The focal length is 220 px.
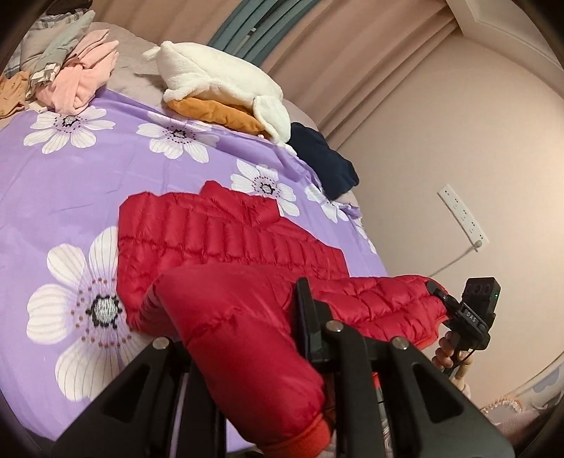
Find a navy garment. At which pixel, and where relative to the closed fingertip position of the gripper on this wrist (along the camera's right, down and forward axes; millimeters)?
[324, 158], offset (158, -295, 626)

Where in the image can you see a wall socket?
(462, 218)

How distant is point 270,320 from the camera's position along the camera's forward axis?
86 millimetres

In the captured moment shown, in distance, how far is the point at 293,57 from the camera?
40.45 inches

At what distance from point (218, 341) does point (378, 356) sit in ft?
0.20

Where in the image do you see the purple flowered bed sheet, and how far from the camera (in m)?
[105, 169], 0.294 m

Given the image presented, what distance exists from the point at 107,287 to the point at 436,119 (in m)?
1.73

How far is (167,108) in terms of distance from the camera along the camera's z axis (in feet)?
1.52

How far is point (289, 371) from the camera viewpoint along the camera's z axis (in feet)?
0.20

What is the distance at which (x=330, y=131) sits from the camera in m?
1.58

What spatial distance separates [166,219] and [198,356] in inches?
9.86

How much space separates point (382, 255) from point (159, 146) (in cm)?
127.0

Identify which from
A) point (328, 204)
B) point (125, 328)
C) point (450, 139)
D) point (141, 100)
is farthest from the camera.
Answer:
point (450, 139)

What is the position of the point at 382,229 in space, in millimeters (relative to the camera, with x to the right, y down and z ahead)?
(640, 0, 1266)

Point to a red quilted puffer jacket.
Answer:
[225,232]

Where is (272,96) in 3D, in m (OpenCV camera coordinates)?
(-0.034, -0.454, 0.641)

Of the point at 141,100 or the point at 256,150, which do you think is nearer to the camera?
the point at 141,100

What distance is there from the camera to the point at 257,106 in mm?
595

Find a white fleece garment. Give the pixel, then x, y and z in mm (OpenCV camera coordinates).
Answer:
(219,77), at (-175, -421, 473)

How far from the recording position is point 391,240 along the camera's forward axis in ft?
3.94

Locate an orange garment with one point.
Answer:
(219, 112)

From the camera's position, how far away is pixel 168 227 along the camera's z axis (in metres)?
0.27

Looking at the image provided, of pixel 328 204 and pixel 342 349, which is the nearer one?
pixel 342 349
